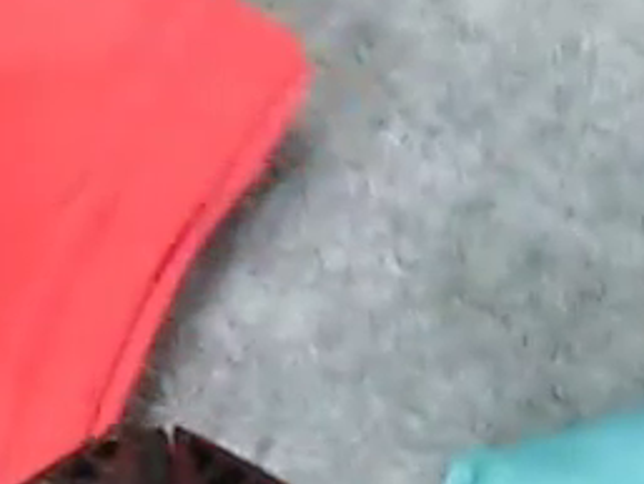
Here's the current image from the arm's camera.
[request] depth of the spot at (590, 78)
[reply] around 20.2 cm
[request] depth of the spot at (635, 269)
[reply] around 21.0 cm
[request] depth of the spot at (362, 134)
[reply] around 19.7 cm
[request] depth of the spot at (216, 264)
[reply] around 19.8 cm
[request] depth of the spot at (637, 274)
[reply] around 21.0 cm
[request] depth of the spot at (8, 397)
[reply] around 19.6 cm
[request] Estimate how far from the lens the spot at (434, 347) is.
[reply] around 20.7 cm
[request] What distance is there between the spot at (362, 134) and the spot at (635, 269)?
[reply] around 5.6 cm
